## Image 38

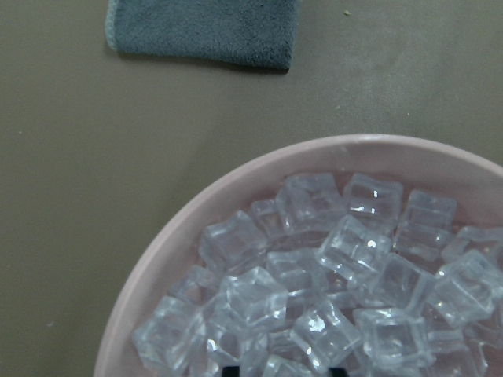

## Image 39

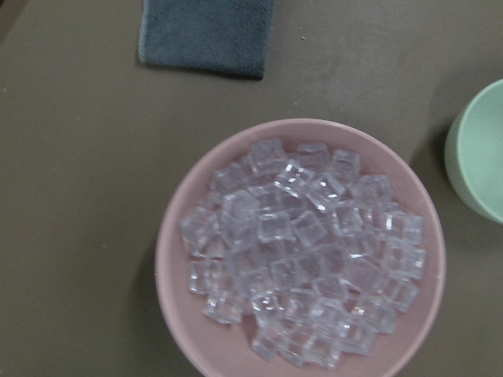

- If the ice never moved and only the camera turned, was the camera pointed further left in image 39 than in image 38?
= no
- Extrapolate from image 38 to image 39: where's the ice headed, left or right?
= left
